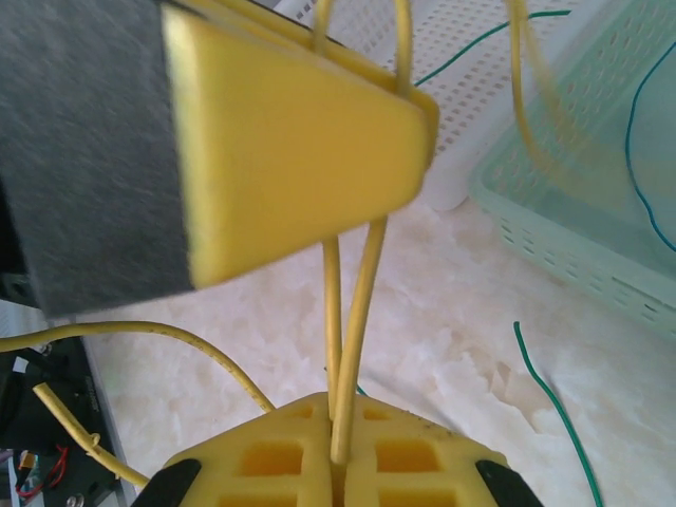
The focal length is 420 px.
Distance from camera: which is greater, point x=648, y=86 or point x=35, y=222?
point x=648, y=86
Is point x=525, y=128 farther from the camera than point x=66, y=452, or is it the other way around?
point x=66, y=452
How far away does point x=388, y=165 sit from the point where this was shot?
62 mm
